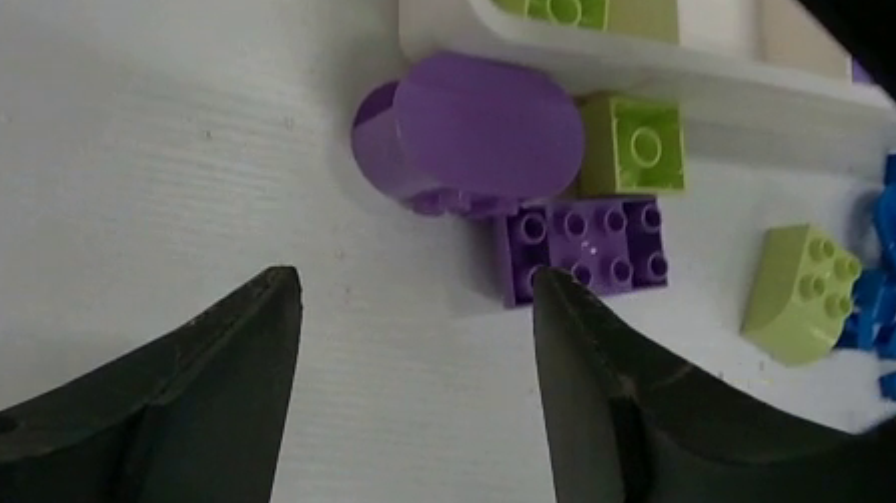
Q: my fingertips and the lime sloped brick near (806, 295), less than 30 cm apart?
A: Yes.
Q: how far left-right is the purple brick near (592, 249) relative to the hand
Answer in centimeters. Use signs: + is right.
A: 5
Q: If we only count the gripper's forward direction, how far is the purple brick near (592, 249) from the fingertips in centimeters?
A: 6
